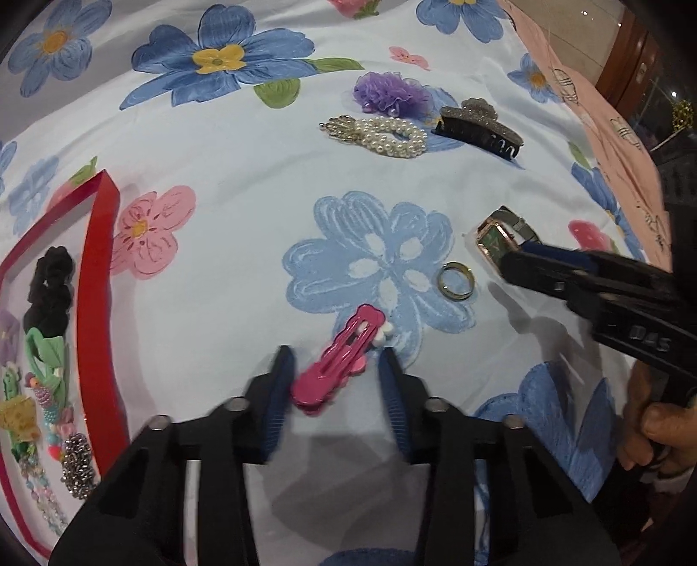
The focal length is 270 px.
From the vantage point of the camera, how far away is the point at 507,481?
0.046 m

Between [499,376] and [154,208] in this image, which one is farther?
[154,208]

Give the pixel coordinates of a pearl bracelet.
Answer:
(383,135)

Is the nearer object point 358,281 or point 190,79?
point 358,281

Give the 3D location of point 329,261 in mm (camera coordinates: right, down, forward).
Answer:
(-3, -13, 146)

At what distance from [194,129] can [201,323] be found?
7.16 inches

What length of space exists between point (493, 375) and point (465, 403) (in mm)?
24

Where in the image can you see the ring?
[455, 281]

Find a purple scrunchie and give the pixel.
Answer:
(387, 93)

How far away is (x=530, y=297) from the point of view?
0.483 feet

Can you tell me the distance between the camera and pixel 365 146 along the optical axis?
192mm

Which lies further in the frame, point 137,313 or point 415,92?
point 415,92

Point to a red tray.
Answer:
(100, 261)

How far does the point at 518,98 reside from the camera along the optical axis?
0.324 metres

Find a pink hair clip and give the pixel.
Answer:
(335, 365)

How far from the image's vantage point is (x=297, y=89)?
22.5 centimetres

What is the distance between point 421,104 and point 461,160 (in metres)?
0.086

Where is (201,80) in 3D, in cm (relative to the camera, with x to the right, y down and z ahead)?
(-16.9, -25.8, 23.0)

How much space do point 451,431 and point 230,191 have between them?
0.176 meters

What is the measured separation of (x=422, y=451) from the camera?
0.066m

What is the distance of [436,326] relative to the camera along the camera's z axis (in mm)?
135

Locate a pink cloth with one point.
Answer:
(610, 143)

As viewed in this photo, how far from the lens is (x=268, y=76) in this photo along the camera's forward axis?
245 mm
